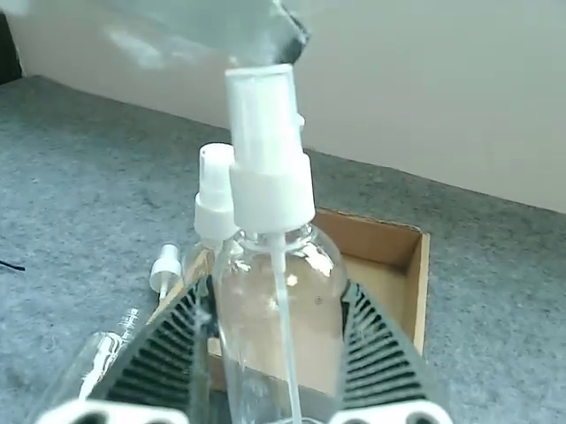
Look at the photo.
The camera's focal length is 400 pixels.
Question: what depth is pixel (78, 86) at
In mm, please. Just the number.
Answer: 629

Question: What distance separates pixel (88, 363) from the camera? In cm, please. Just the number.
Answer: 25.0

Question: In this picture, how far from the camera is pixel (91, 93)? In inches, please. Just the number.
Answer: 24.5

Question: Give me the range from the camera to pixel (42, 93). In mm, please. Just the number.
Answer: 606

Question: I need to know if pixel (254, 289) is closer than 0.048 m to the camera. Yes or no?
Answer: no

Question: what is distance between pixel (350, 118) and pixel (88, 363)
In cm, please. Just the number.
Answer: 35.7

